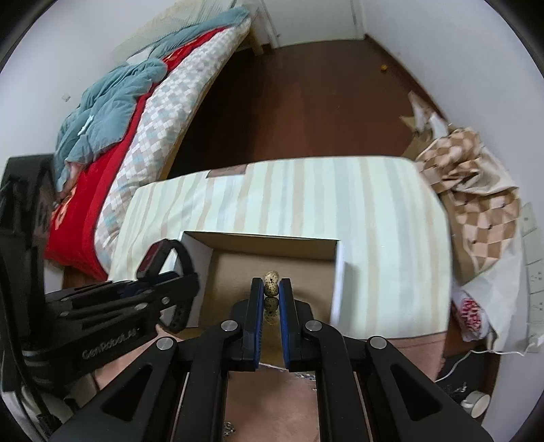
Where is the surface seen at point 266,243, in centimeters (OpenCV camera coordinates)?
(-0.4, 1.4, 22.4)

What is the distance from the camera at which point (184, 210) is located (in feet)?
1.091

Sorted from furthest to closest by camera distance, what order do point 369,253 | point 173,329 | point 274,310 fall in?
point 369,253
point 173,329
point 274,310

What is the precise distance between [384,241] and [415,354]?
0.473ft

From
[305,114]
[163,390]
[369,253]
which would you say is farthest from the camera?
[305,114]

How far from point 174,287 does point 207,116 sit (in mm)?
1381

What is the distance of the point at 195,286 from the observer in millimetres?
157

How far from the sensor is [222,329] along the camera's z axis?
0.073 metres

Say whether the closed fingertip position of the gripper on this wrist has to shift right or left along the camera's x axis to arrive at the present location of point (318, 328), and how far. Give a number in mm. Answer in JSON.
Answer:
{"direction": "right", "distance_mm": 17}

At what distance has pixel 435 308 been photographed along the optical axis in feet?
0.578

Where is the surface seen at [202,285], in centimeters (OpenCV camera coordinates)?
(-9.1, 7.3, 26.4)

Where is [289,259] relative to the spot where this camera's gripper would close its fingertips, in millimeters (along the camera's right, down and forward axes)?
(22, -2, 122)

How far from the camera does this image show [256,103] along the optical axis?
111.0 cm

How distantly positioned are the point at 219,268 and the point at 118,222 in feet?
1.027

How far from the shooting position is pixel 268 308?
0.392 ft

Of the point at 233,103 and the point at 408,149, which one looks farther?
the point at 233,103

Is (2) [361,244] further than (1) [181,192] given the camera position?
No

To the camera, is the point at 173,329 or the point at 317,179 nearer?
the point at 173,329

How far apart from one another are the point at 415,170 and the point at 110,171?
655 mm

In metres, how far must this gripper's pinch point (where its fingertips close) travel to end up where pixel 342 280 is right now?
0.127

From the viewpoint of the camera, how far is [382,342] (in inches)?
2.30

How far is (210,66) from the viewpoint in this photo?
0.683m

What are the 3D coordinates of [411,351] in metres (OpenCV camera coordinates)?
(0.159, 0.136, 0.168)

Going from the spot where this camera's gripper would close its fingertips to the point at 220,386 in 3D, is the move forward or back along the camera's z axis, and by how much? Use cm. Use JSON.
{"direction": "back", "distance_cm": 8.4}

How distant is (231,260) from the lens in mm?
273

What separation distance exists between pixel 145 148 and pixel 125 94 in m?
0.306

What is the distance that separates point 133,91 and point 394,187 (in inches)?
32.64
